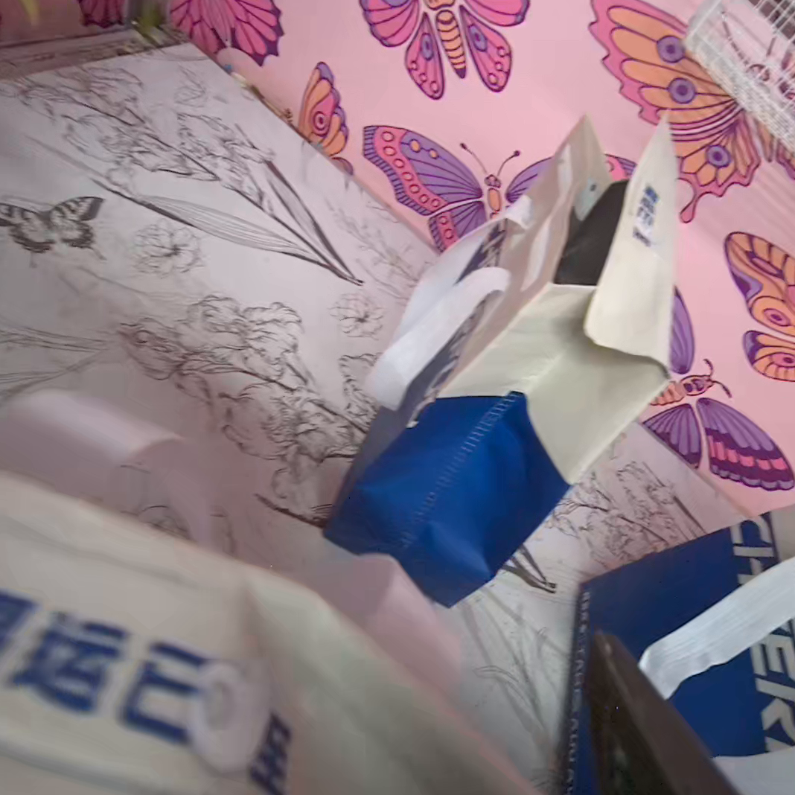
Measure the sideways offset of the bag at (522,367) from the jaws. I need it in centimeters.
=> Right 3 centimeters.
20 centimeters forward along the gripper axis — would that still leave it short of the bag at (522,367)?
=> No.
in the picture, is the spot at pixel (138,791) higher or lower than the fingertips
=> Lower.
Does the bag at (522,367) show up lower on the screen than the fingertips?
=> No.
